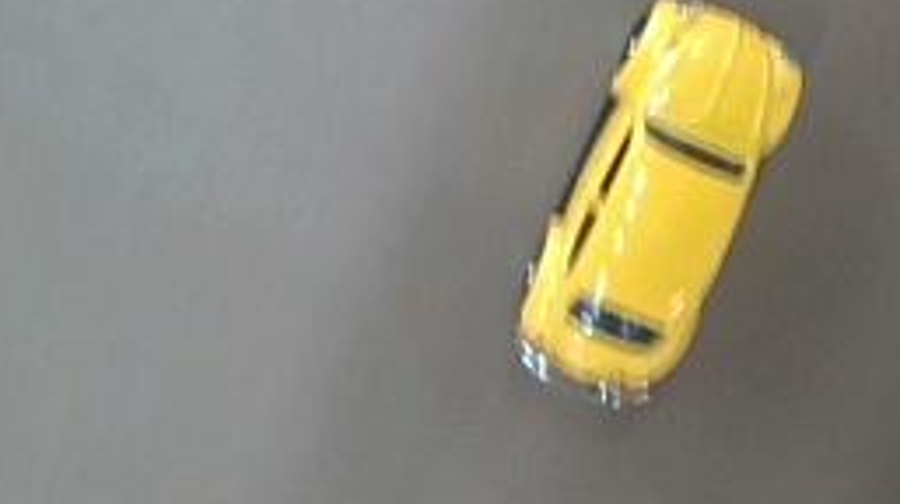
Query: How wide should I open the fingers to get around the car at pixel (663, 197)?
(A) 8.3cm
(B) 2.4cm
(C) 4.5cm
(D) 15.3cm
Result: C
